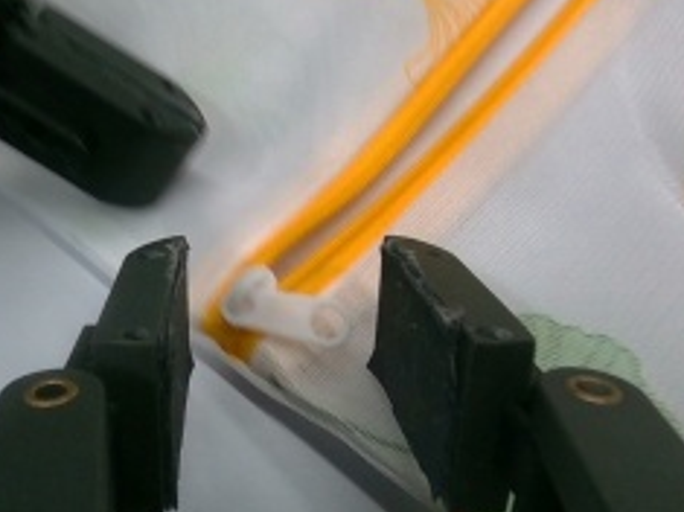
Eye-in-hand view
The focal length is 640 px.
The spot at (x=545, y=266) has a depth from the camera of 4.7 in.
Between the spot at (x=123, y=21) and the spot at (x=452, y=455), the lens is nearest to the spot at (x=452, y=455).
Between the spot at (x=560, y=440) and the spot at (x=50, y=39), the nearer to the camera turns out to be the spot at (x=560, y=440).
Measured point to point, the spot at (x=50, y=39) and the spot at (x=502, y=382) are 3.8 in apart.
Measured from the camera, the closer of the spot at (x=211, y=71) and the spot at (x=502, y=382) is the spot at (x=502, y=382).
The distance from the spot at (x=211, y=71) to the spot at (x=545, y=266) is 3.4 in.
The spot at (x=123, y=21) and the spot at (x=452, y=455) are 5.6 in apart.
